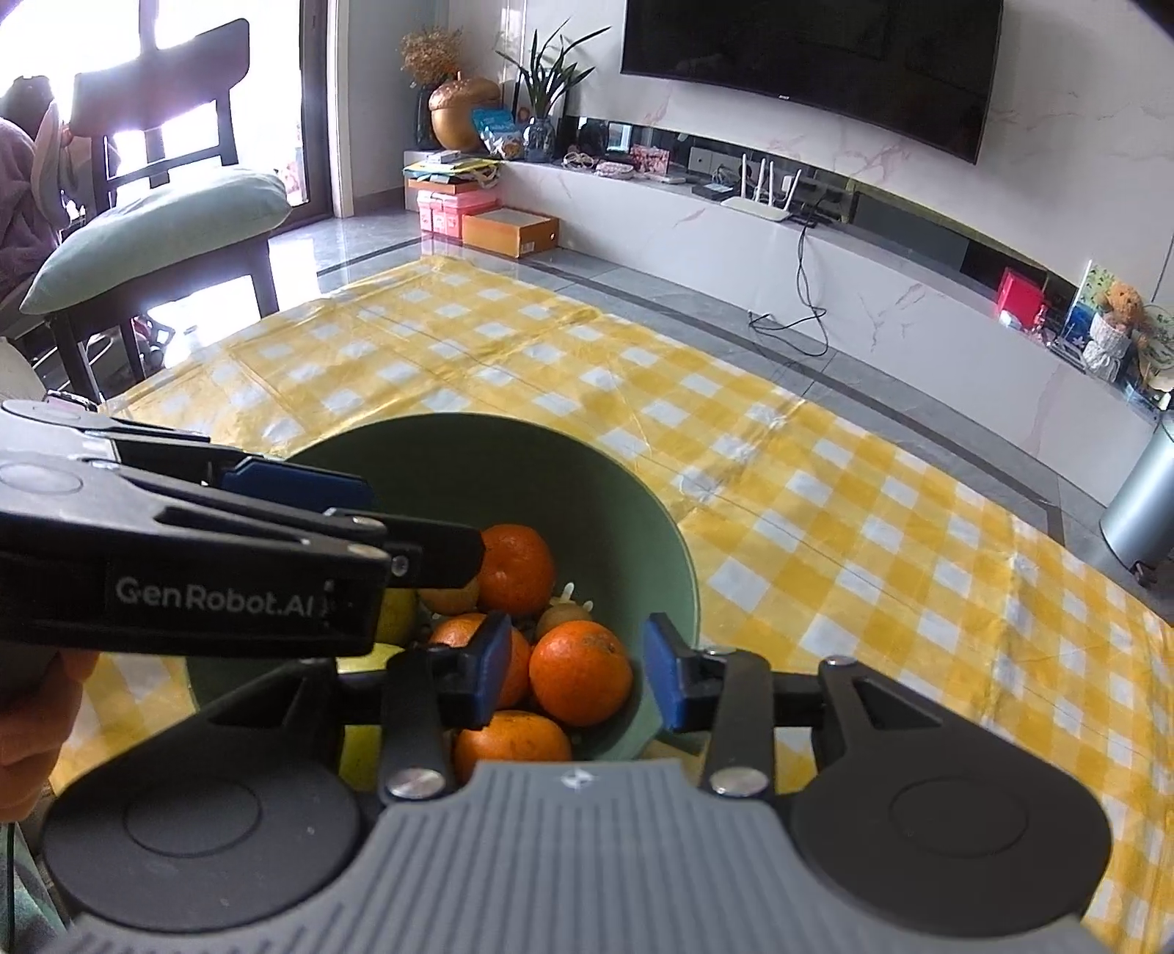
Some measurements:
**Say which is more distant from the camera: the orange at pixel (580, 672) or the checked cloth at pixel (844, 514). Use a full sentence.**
Comparing the orange at pixel (580, 672) with the checked cloth at pixel (844, 514), the object at greater depth is the checked cloth.

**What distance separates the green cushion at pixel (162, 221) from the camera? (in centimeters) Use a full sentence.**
Looking through the camera, the green cushion at pixel (162, 221) is about 56.2 cm away.

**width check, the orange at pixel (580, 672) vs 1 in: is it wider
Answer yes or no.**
yes

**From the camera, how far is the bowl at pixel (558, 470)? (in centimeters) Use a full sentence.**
The estimated depth of the bowl at pixel (558, 470) from the camera is 26.2 cm.

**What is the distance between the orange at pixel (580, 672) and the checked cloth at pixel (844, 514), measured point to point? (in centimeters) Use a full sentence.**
The distance of the orange at pixel (580, 672) from the checked cloth at pixel (844, 514) is about 24.1 cm.

